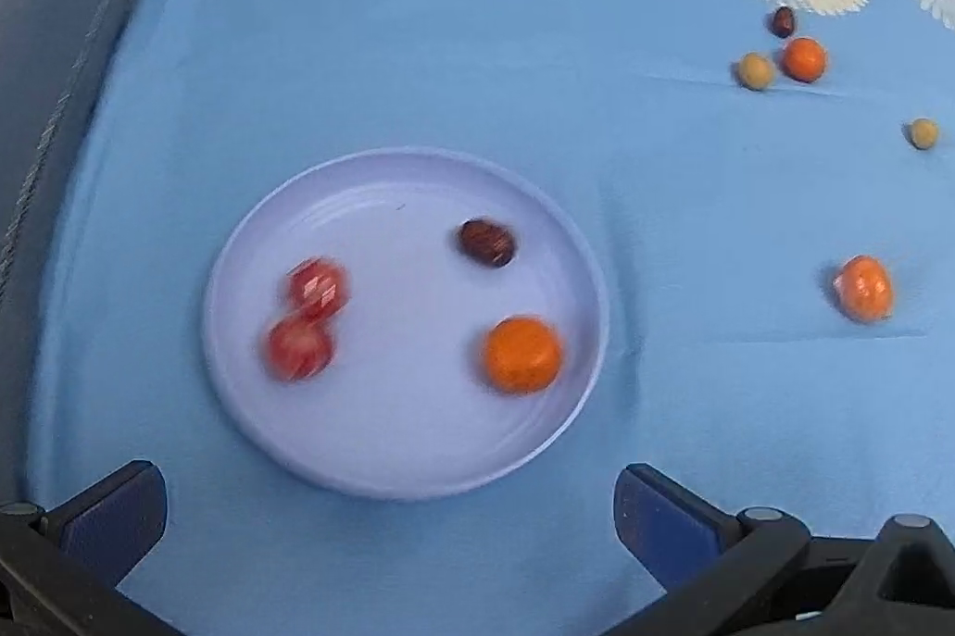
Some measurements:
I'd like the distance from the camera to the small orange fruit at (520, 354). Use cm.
31.6 centimetres, roughly.
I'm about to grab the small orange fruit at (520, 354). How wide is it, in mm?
Around 38 millimetres across.
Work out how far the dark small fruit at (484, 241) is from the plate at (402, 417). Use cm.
Best guess: 10.3 centimetres.
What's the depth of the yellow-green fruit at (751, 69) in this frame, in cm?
Roughly 43.7 centimetres from the viewpoint.
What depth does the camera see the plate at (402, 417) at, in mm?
324 millimetres from the camera.
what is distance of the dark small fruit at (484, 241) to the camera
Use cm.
The dark small fruit at (484, 241) sits about 35.9 centimetres away.
